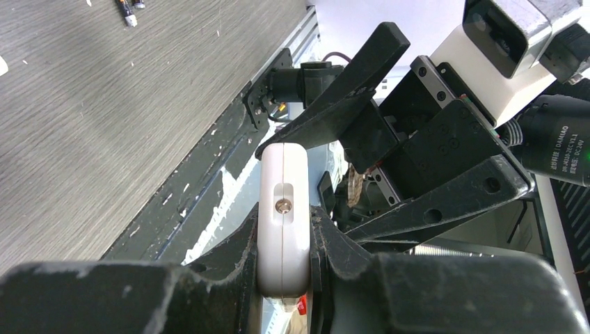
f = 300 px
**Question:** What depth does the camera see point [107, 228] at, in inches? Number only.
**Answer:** 12.0

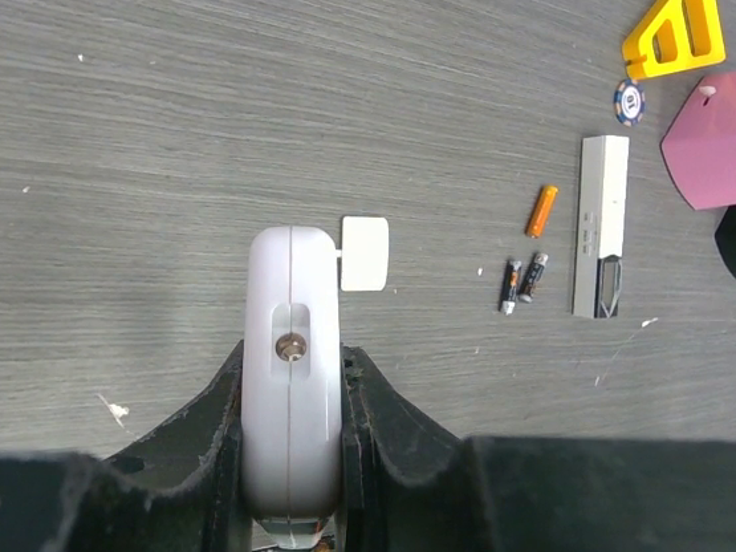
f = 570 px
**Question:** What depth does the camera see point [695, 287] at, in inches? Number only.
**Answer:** 24.5

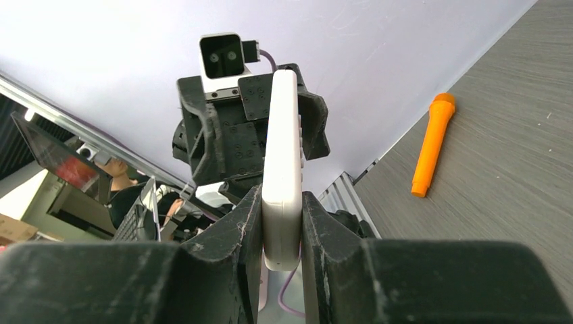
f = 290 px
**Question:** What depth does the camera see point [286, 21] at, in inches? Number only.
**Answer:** 25.5

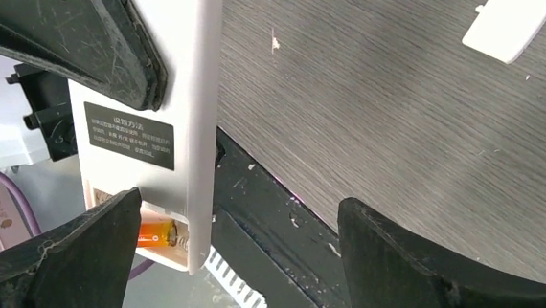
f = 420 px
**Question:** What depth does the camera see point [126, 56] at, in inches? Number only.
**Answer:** 4.4

